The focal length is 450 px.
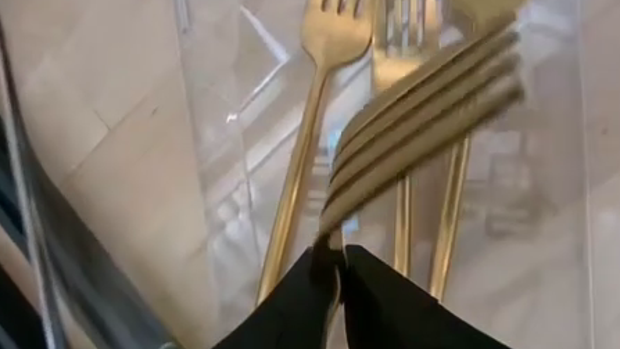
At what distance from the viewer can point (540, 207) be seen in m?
0.169

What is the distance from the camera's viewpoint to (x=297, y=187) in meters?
0.179

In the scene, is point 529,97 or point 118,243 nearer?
point 529,97

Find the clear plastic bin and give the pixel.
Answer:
[619,114]

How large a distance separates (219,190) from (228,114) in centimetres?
3.2

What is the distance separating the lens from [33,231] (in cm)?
19.4

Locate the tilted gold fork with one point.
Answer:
[425,114]

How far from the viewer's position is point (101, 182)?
0.657 feet

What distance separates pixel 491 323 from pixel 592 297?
0.038 metres

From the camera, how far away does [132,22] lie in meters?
0.187

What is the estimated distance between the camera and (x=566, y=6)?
16.0 cm

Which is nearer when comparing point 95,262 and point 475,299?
point 475,299

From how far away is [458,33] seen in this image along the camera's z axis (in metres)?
0.157

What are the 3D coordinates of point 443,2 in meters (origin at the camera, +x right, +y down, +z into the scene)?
(0.046, -0.060, 0.158)

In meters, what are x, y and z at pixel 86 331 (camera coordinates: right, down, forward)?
(-0.100, 0.070, 0.193)

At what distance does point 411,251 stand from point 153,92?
0.413 ft

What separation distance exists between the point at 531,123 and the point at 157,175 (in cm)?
15.1

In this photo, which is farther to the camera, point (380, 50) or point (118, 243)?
point (118, 243)

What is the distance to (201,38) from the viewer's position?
0.180 meters
